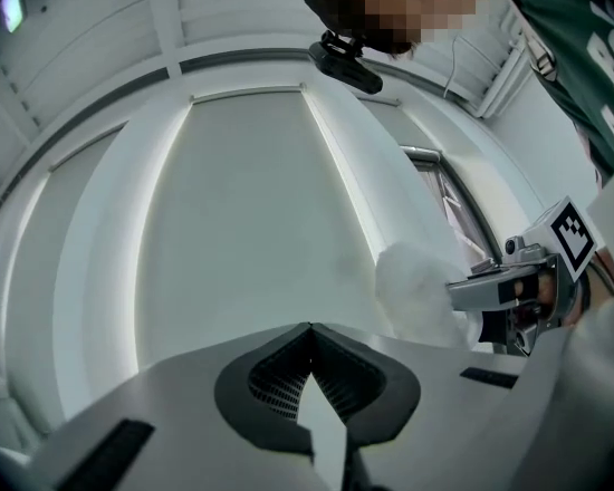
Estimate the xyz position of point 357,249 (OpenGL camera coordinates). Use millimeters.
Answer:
(149, -12, -483)

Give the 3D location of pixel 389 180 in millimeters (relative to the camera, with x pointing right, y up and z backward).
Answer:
(213, 170, -396)

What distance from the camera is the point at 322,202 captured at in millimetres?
538

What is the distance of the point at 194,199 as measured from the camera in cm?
50.2

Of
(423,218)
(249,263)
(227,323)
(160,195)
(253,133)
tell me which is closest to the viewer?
(423,218)

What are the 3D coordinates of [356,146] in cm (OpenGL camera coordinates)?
(16.6, 33.1, -50.4)

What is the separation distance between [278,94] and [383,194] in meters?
1.040

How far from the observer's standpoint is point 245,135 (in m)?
0.657

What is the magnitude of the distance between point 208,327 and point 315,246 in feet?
1.165

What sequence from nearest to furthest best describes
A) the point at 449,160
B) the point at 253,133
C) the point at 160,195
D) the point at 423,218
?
the point at 423,218, the point at 160,195, the point at 253,133, the point at 449,160

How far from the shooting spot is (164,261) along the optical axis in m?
0.410

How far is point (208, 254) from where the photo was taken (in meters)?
0.434

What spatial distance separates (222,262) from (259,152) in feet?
1.518

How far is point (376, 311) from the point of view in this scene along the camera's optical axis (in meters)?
0.415

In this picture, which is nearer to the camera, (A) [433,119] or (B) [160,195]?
(B) [160,195]

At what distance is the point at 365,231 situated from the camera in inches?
20.00

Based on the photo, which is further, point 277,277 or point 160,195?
point 160,195

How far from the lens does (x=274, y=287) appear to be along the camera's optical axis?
1.376ft

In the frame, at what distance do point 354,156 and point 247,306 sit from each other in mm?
567

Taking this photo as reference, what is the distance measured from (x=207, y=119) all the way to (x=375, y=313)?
3.814 feet

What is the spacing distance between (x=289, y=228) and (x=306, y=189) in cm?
16.3

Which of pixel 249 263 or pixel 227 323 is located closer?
pixel 227 323

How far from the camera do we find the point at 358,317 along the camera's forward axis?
40.6 centimetres
